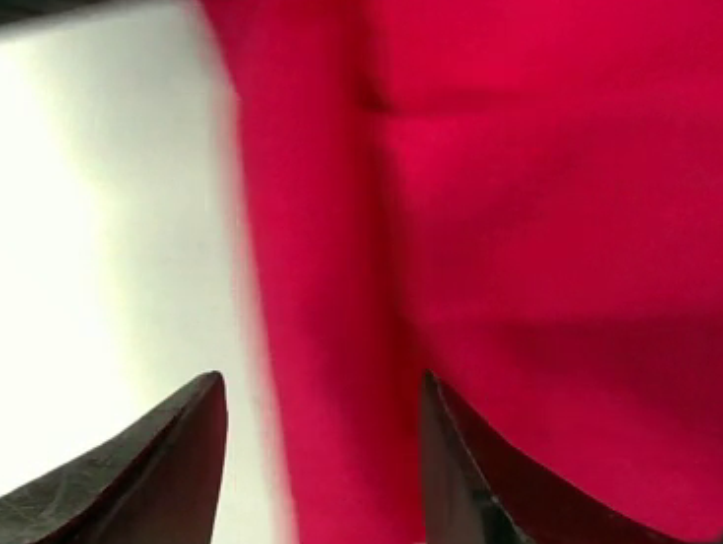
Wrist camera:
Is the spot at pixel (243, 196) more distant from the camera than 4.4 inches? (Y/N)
Y
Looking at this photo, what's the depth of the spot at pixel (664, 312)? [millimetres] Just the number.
142
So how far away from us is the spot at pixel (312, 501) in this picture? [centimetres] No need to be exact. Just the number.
19
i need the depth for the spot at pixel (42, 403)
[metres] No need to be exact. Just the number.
0.33
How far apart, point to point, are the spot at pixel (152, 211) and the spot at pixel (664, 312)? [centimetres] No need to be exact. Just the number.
16
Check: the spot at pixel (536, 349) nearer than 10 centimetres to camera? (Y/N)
N
